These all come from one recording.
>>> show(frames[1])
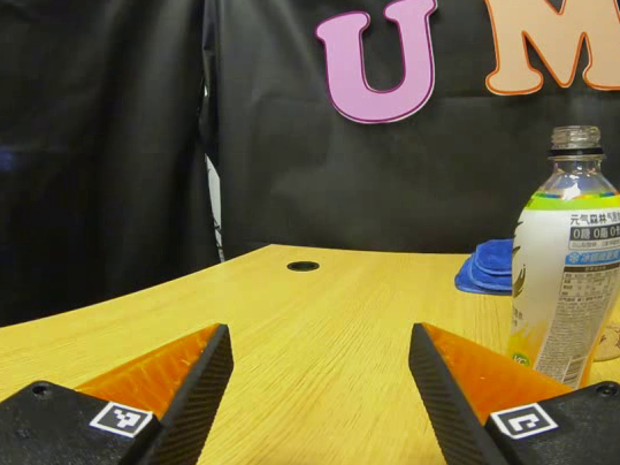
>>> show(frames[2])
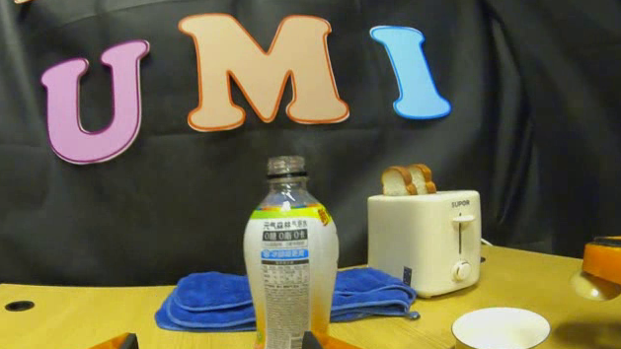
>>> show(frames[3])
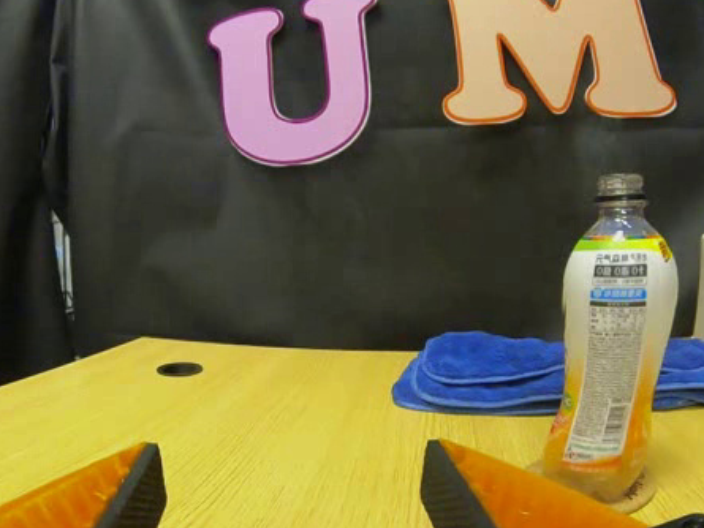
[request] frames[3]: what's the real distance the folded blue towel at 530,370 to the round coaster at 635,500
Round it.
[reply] About 0.24 metres.
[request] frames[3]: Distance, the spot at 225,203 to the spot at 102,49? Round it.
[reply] About 0.41 metres.
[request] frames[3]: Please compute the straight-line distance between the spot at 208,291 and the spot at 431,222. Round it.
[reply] About 0.38 metres.
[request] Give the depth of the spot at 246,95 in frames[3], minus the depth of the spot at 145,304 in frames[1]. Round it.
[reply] 0.33 metres.
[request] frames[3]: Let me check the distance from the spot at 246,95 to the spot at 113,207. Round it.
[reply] About 0.32 metres.
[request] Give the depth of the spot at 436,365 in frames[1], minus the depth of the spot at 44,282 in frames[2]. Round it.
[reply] -0.38 metres.
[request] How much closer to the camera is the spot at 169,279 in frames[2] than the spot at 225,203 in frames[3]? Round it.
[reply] 0.19 metres.
